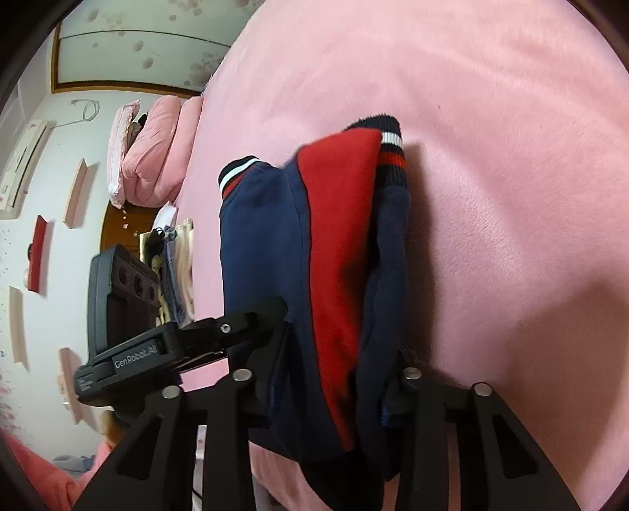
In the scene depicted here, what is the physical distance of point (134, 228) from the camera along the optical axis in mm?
1365

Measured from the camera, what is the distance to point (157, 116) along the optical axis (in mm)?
995
